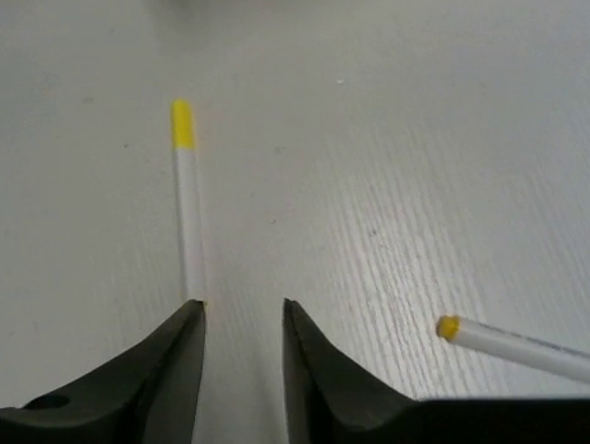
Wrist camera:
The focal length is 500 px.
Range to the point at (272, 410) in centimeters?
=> ~24.6 centimeters
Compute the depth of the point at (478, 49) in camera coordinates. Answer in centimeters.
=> ~29.5 centimeters
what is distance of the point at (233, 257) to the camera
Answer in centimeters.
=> ~26.9 centimeters
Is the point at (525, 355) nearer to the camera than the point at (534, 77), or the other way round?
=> The point at (525, 355)
